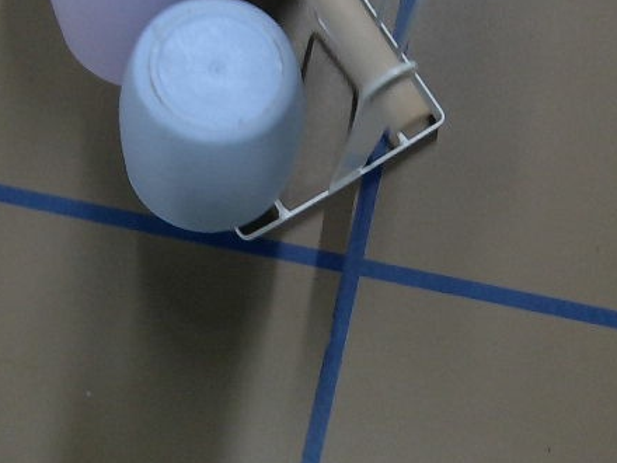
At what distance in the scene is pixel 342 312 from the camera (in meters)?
0.362

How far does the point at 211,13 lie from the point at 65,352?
0.733 feet

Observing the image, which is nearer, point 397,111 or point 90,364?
point 397,111

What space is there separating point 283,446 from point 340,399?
4.0 cm

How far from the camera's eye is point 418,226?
36.8 cm

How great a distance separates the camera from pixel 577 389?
1.191 ft

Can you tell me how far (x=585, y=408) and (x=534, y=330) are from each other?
51 millimetres

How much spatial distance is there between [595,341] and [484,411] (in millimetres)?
75

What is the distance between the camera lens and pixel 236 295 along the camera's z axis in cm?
36.1

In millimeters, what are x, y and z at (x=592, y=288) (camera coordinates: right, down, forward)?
(161, 32, 368)

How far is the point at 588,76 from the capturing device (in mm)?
378

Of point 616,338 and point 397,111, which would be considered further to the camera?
point 616,338

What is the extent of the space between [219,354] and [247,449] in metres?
0.054

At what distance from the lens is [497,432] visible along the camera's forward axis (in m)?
0.360

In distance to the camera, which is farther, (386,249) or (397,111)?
(386,249)

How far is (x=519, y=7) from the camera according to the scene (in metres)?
0.381

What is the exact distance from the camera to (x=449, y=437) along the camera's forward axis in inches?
14.11

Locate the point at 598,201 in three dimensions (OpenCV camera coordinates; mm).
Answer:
(167, -17, 372)

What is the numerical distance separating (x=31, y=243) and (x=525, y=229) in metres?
0.278

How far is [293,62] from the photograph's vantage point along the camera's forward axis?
21.7 cm

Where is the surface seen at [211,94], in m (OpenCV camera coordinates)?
(-0.032, -0.044, 0.209)
